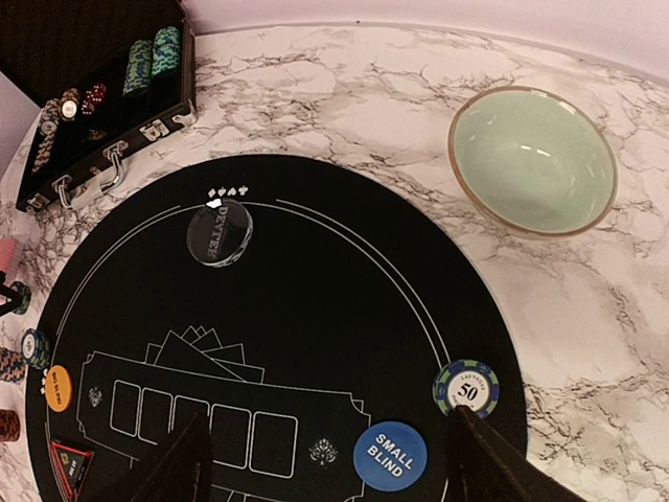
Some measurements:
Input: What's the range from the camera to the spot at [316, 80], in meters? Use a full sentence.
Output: The spot at [316, 80] sits 0.35 m from the camera.
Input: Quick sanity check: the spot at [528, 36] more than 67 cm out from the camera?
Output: no
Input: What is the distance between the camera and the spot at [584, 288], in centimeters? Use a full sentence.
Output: The z-distance from the camera to the spot at [584, 288] is 22 cm.
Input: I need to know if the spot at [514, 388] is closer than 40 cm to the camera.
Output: yes
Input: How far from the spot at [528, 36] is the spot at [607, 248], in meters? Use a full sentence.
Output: In the real scene, the spot at [607, 248] and the spot at [528, 36] are separated by 0.26 m, point to point.
